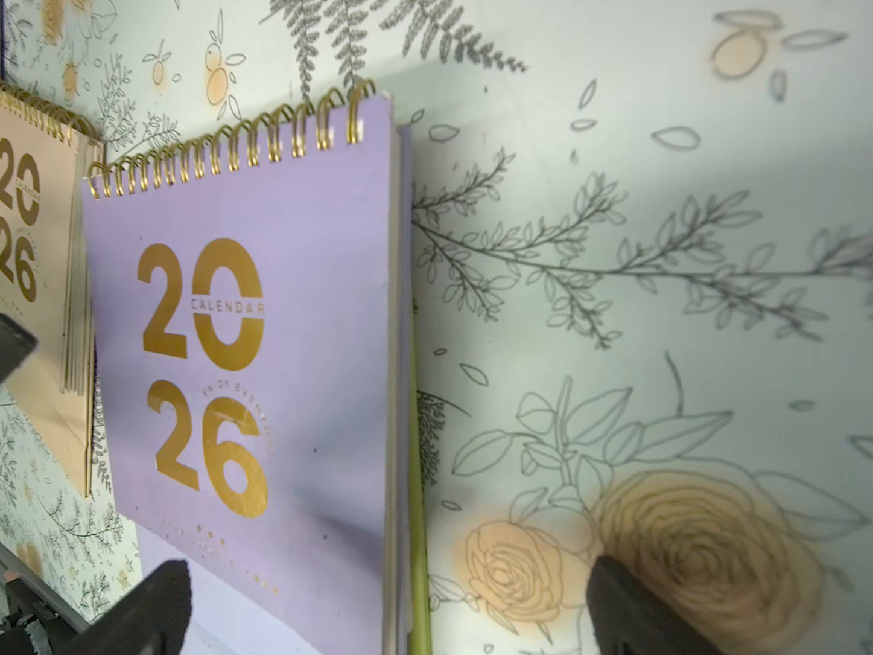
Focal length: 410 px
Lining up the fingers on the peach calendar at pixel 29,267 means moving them 214 millimetres left and 21 millimetres up.
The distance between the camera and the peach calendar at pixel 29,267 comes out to 243 millimetres.
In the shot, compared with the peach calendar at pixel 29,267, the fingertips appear lower.
